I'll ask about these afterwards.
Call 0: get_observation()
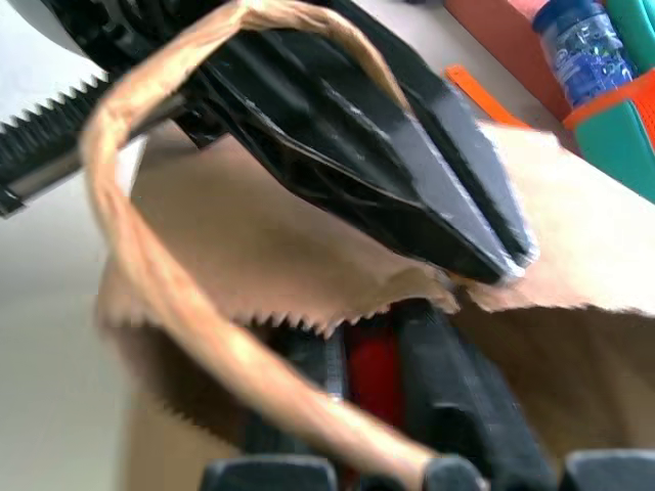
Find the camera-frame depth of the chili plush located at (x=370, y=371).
0.066 meters.
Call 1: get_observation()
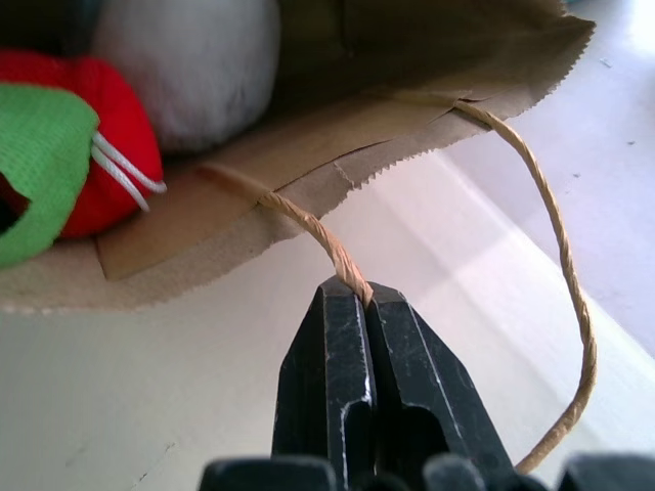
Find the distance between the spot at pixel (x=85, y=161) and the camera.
0.108 meters.
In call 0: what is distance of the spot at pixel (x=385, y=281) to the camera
0.080 meters.
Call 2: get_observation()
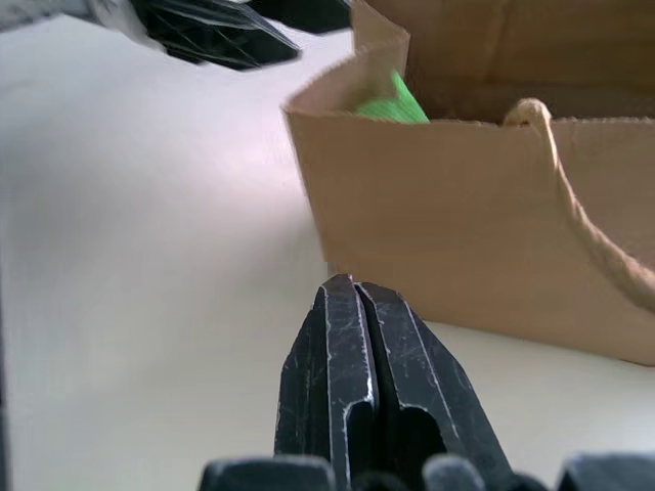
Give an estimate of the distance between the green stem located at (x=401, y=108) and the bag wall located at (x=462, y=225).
0.060 meters.
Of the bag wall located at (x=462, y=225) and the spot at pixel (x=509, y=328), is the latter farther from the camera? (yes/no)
Yes.
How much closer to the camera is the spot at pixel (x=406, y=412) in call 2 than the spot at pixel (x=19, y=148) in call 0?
0.031 meters.
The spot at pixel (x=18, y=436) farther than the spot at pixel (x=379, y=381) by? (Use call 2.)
0.125 meters.
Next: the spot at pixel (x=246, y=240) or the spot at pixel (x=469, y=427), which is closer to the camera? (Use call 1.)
The spot at pixel (x=469, y=427).
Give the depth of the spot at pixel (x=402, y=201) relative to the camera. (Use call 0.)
0.069 meters.
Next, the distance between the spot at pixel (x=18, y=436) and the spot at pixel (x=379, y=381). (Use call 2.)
0.208 meters.
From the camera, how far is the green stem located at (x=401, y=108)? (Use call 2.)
0.171 meters.
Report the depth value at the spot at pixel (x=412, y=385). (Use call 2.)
0.060 meters.
